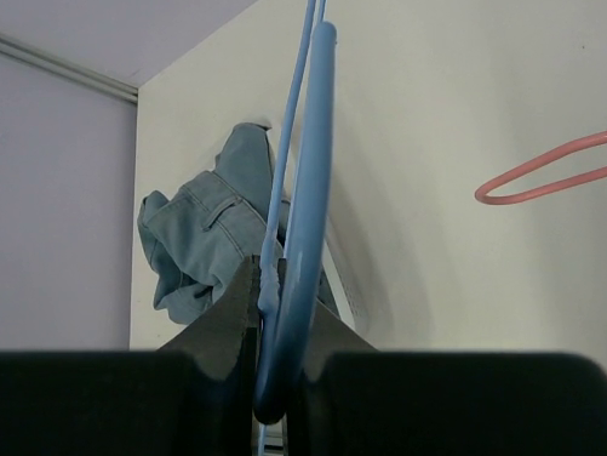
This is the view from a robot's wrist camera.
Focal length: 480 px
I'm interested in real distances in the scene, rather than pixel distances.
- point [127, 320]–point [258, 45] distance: 602 millimeters
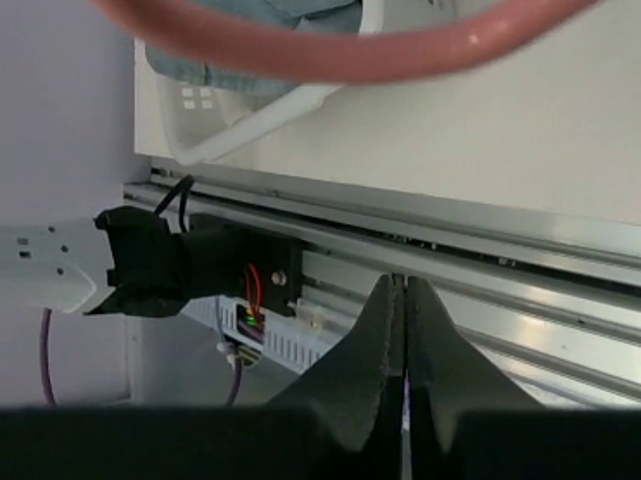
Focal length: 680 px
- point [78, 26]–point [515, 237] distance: 658 millimeters
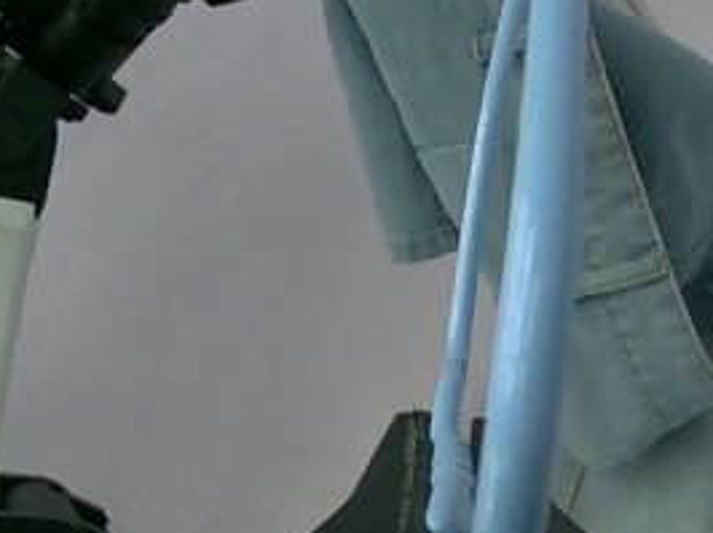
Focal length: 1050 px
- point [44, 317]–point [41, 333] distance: 14 millimeters
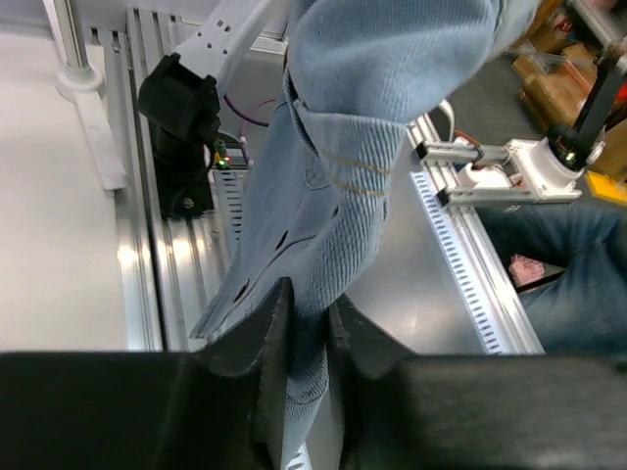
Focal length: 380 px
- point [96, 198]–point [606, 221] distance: 1102 millimeters
